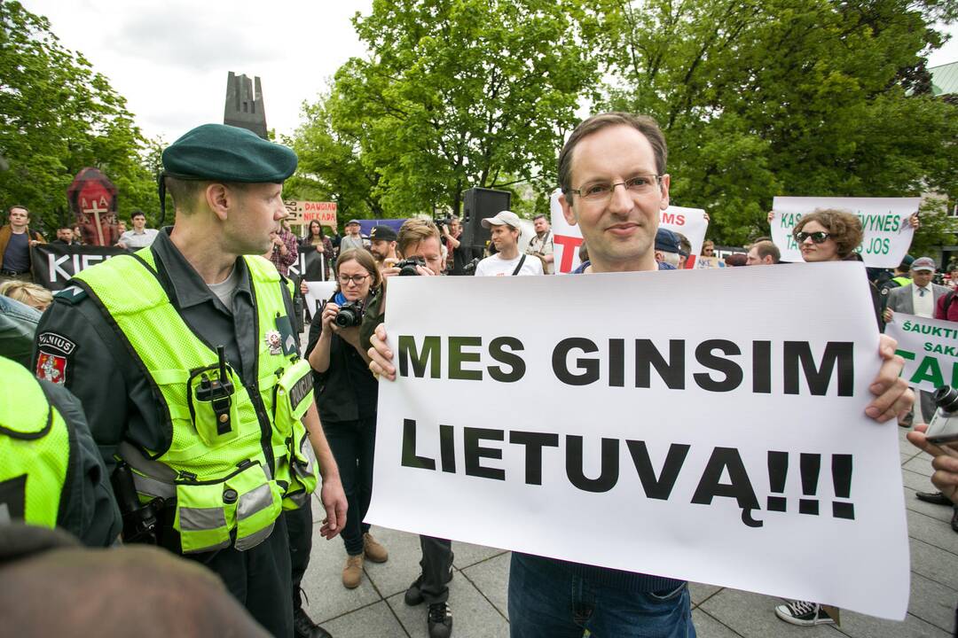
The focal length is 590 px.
(1) The woman with sunglasses at x=815, y=249 — depth? (Unit: feet)
Solution: 8.0
(2) Looking at the picture, what's the actual width of the woman with sunglasses at x=815, y=249? (Unit: feet)
Solution: 1.4
(3) What is the longest dimension of the woman with sunglasses at x=815, y=249? (Unit: feet)
Solution: 5.6
(4) How far should the jaws open to grab the black sneaker at x=803, y=613? (Unit: feet)
Solution: 0.3
(5) Tell me how far into the scene the black sneaker at x=803, y=613 sits, measured from the camera. (Unit: feet)
Solution: 7.2
